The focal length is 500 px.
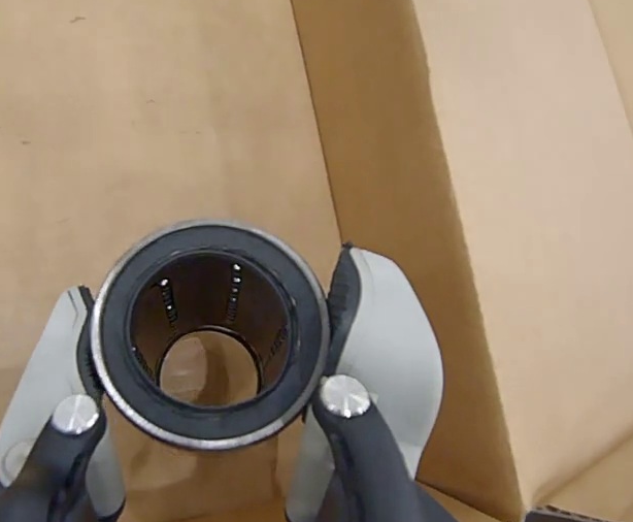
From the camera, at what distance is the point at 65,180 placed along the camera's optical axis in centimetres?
17.7

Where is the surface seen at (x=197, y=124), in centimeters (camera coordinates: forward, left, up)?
(19.8, 4.9, 5.6)

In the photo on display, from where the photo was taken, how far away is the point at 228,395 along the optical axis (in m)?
0.18

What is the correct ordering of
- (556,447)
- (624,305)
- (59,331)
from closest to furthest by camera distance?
(59,331) → (556,447) → (624,305)

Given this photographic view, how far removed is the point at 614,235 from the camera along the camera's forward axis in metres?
0.23

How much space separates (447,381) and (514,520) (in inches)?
1.65

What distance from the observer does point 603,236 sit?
220mm

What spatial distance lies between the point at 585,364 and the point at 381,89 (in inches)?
4.52

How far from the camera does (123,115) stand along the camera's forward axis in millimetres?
189

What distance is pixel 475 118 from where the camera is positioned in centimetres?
16.6

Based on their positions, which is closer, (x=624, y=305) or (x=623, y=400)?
(x=623, y=400)

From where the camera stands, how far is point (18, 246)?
167 mm

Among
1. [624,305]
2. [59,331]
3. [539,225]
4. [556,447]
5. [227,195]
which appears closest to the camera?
[59,331]

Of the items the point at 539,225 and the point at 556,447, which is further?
the point at 539,225

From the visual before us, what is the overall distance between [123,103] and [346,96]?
8.8 cm

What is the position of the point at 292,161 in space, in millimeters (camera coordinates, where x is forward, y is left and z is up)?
(208, 12, 41)

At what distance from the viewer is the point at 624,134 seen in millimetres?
294

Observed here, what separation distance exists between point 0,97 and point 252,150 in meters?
0.10

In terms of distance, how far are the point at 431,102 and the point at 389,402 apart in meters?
0.10

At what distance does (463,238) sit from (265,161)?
0.09 m

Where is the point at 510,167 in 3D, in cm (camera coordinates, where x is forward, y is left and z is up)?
(17.2, -6.2, 3.0)

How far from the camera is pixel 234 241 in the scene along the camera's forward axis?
0.11 meters

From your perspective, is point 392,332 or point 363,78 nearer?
point 392,332
